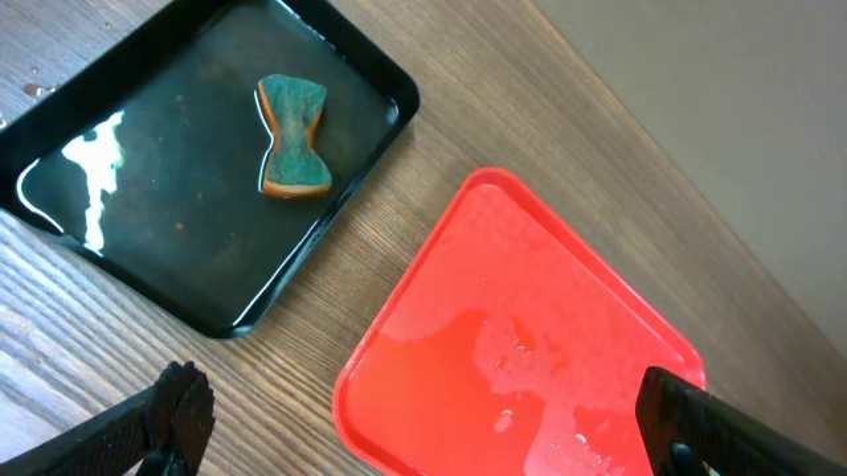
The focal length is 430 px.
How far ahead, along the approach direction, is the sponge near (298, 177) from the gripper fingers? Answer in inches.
Looks like 9.7 in.
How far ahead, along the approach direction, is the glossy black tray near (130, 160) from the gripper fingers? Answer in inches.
Looks like 9.0 in.
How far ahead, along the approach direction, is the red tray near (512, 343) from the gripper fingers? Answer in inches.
Looks like 10.5 in.
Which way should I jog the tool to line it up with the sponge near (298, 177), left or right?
Looks like left.
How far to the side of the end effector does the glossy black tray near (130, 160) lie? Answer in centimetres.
Probably 21.1 cm to the left.
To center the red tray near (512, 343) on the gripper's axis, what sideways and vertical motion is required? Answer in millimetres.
Go 88 mm to the right and 207 mm down.
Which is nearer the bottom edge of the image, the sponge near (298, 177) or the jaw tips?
The jaw tips are nearer the bottom of the image than the sponge near (298, 177).
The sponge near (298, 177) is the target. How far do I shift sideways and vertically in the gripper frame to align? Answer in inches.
The alignment correction needed for the sponge near (298, 177) in the end effector's frame is 3.8 in to the left and 1.2 in down.
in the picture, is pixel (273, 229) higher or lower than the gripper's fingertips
Pixel (273, 229) is higher in the picture.
